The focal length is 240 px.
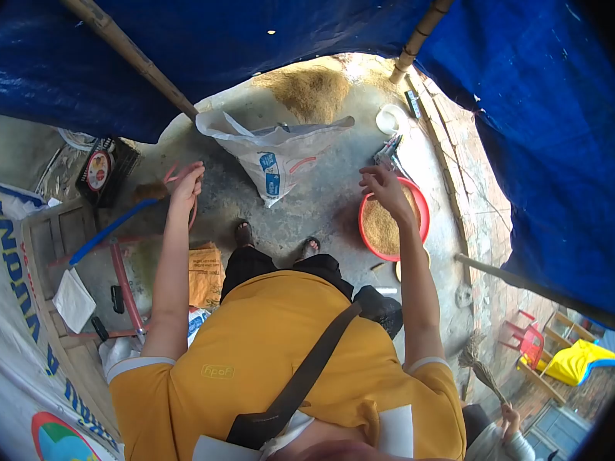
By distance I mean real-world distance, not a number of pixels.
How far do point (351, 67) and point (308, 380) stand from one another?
165.8 centimetres

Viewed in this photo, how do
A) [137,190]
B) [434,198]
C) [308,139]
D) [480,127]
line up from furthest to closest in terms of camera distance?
[434,198] → [137,190] → [480,127] → [308,139]

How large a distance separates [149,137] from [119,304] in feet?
2.84

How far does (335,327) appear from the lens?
0.27 m

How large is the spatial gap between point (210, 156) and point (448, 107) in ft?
5.58

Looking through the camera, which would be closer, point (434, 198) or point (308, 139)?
point (308, 139)

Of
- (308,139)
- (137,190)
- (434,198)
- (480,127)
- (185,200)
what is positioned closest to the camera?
(185,200)

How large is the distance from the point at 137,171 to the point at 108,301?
89.4 cm

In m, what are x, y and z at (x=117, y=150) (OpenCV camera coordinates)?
(-1.106, -0.478, 0.992)

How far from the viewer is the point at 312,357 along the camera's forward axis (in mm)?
220

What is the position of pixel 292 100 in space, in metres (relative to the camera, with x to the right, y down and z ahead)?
(-0.076, -0.759, 1.235)

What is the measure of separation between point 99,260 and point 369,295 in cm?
94.6

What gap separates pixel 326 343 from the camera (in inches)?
9.55

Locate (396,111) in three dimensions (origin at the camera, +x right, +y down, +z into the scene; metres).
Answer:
(0.594, -0.764, 1.320)

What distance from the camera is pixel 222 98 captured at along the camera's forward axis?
3.902 feet

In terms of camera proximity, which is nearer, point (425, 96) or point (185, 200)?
point (185, 200)

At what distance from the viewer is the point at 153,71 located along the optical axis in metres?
0.62

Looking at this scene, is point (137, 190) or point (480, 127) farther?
point (137, 190)

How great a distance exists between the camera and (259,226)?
1267 millimetres

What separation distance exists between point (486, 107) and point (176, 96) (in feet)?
4.70

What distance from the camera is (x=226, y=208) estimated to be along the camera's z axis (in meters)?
1.25

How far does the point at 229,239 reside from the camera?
126.6 centimetres

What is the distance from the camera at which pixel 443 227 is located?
1.43 metres
